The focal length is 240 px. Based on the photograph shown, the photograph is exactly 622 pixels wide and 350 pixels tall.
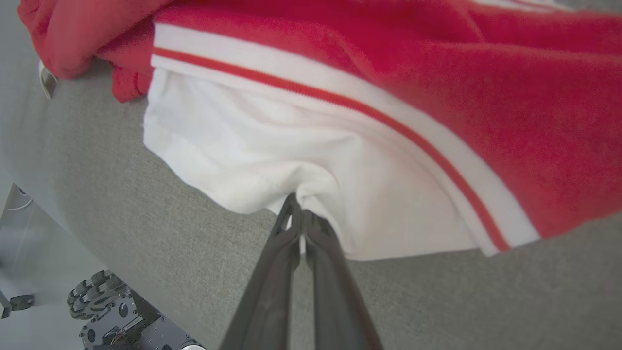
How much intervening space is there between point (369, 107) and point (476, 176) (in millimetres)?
45

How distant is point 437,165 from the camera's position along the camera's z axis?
0.283ft

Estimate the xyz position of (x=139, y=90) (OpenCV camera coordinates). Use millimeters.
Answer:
(-99, -48, 136)

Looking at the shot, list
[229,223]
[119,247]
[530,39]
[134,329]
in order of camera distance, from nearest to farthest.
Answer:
[530,39]
[229,223]
[119,247]
[134,329]

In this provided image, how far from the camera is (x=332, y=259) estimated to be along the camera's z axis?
68 mm

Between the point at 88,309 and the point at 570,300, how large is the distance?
55.8cm

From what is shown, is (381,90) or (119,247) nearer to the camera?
(381,90)

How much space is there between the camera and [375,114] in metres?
0.090

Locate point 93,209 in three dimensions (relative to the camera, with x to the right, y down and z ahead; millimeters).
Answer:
(-153, 25, 162)

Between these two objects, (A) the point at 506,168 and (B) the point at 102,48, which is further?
(B) the point at 102,48

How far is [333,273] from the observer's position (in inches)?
2.51

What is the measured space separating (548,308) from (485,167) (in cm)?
4.9

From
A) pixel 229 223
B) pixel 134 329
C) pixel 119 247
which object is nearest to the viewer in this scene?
pixel 229 223

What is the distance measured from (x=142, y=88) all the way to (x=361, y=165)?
0.132 m

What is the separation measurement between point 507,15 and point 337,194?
8.5 centimetres

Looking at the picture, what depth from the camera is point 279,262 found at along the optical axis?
0.222 feet

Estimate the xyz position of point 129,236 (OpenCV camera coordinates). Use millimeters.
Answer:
(-113, 39, 146)

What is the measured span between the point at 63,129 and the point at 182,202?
14.1 cm

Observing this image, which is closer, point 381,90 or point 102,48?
point 381,90

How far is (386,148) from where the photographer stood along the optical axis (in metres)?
0.091

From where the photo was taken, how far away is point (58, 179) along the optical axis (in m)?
0.184

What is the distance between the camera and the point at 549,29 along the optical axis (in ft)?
0.236

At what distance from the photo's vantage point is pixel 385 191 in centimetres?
9.2
